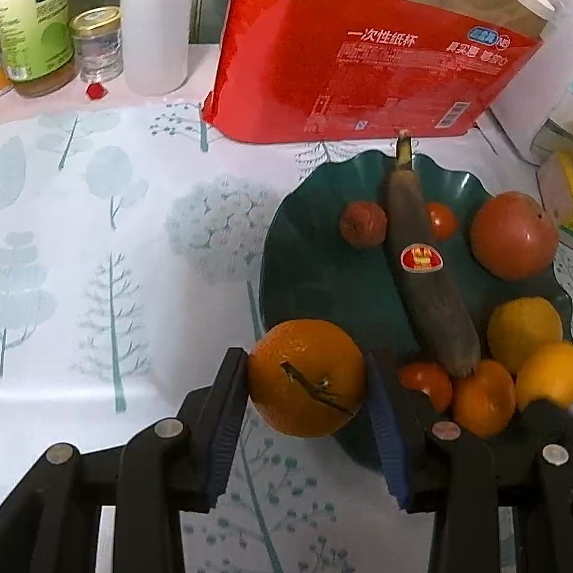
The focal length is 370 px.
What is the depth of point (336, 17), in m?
0.18
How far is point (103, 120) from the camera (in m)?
0.27
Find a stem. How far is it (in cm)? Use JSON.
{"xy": [307, 385], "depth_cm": 10.4}
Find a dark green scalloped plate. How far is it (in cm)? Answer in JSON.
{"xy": [322, 273], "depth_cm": 23.1}
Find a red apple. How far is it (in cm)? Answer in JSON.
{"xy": [513, 234], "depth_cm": 22.9}
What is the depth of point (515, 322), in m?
0.20
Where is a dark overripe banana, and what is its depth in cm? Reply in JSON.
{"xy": [425, 279], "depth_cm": 20.7}
